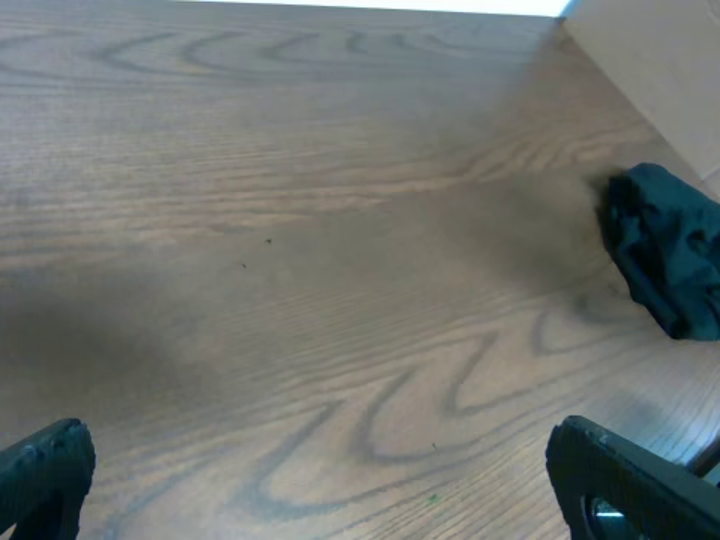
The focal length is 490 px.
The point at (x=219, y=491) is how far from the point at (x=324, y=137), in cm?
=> 39.0
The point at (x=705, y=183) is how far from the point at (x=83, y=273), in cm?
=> 96.4
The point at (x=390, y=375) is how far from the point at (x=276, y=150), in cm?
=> 26.8
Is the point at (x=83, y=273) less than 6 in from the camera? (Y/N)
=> N
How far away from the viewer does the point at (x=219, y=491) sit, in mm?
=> 335
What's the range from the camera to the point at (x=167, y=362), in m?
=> 0.366
